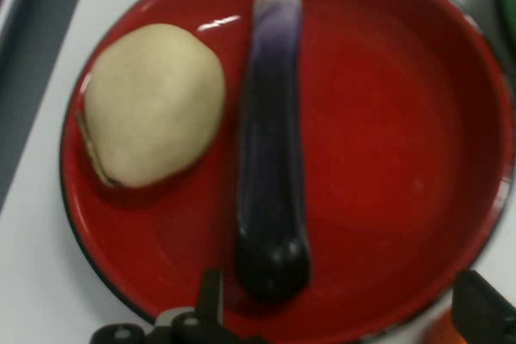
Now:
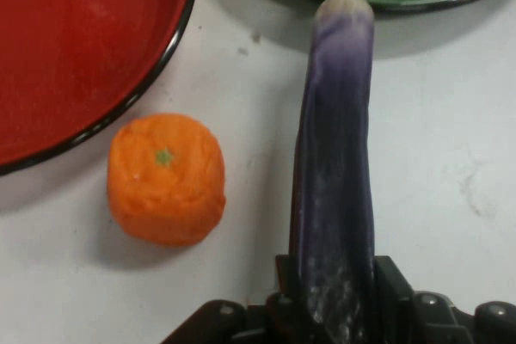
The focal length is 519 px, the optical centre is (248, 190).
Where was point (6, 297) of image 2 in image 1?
out of view
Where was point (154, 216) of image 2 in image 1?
out of view
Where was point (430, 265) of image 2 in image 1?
out of view
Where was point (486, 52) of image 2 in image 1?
out of view
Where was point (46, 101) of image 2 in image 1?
[338, 252]
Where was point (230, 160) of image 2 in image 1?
out of view
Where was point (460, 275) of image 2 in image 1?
out of view
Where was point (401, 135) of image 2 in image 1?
out of view
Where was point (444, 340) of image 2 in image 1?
on the gripper
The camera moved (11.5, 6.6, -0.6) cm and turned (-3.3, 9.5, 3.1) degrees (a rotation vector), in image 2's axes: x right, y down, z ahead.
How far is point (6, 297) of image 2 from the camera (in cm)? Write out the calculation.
Same point in image 1: out of view, so can't triangulate
Depth ≈ 26.2 cm
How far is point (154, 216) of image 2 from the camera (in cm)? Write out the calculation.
Same point in image 1: out of view, so can't triangulate
Depth ≈ 22.6 cm
